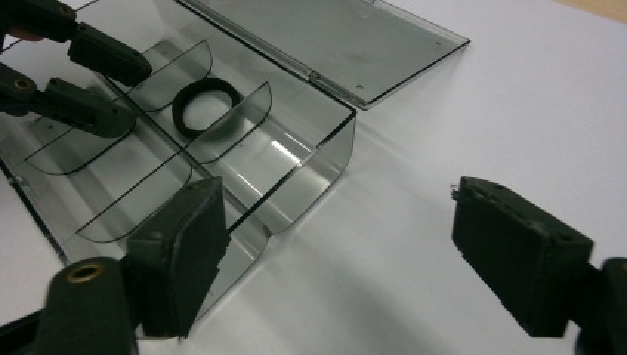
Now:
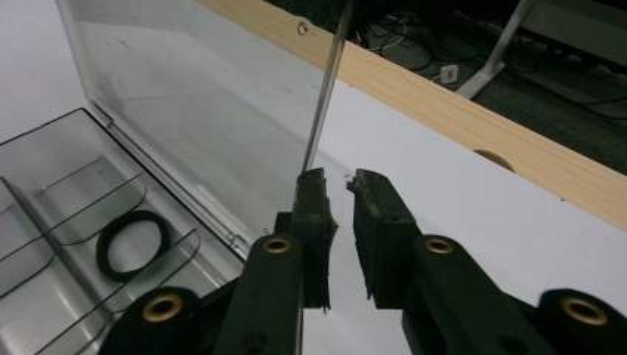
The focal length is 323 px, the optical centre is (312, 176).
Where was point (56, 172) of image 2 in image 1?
hidden
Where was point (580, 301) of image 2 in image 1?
on the gripper
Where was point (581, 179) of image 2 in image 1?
out of view
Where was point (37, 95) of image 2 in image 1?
out of view
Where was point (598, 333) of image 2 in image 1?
on the gripper
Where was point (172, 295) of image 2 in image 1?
on the gripper
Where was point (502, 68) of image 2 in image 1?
out of view
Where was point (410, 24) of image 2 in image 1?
out of view
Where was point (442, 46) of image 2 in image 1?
out of view
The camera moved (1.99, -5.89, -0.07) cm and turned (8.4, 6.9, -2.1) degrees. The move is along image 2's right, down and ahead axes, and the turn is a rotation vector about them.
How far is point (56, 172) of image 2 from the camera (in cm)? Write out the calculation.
In image 1: hidden, so can't triangulate
Depth by eye ≈ 22.7 cm
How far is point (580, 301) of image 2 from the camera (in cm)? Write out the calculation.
In image 1: it moves with the camera, so can't triangulate
Depth by eye ≈ 5.6 cm
